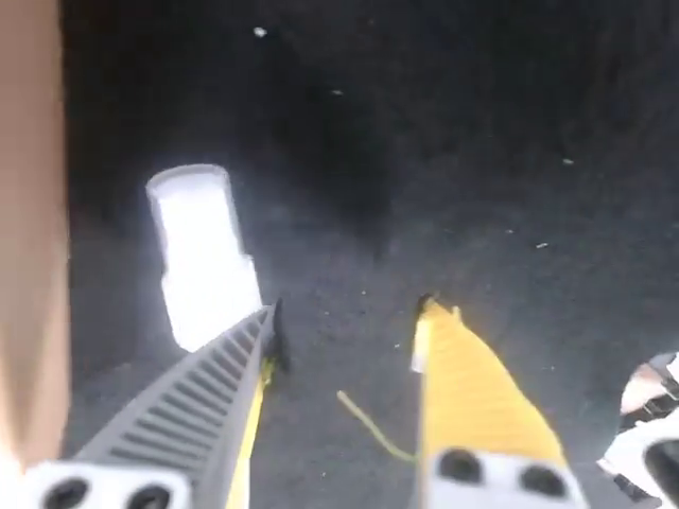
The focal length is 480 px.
Input: What's the camera depth reading for point (154,370), in centimeters?
Output: 15.9 cm
Input: Which lies at the greater depth: point (109,450) or point (314,331)?
Output: Point (314,331)
Input: Depth to point (173,240), please. (in centimeters)
Output: 13.4 cm
Input: Compare the depth of point (325,17) and point (540,230); which is closer to the camera?
Output: Point (325,17)
Input: camera to point (605,387) distance pls
(in centimeters)
Output: 20.7 cm
Input: How much distance lies between point (154,370) and point (325,17), point to point, in centimeters?
Output: 11.9 cm
